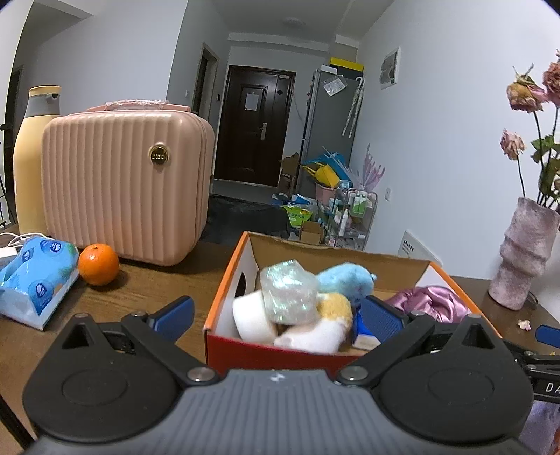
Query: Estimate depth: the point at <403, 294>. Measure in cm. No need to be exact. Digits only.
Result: 29
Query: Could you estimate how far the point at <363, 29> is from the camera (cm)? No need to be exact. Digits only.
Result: 239
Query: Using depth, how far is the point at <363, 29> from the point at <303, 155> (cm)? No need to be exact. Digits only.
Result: 188
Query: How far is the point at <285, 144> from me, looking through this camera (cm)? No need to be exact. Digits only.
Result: 446
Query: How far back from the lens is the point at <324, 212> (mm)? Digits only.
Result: 2442
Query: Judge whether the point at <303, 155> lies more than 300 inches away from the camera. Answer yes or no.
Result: No
